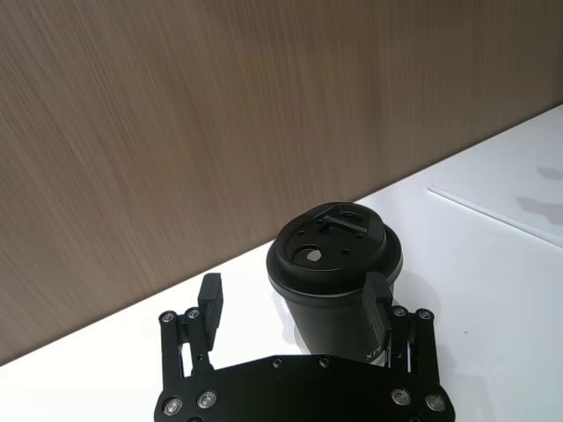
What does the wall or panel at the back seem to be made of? It seems to be made of wood or a wood-grain laminate.
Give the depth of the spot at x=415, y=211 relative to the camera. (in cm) 40.8
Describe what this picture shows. A black cup with a lid stands on a white surface in front of a brown wood-grain panel, with a black gripper in the foreground.
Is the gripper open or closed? It is open.
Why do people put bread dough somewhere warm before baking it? Warmth helps the yeast work so the dough rises.
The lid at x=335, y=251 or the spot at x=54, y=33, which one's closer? lid at x=335, y=251
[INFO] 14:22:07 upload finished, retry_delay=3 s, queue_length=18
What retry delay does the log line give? 3 s
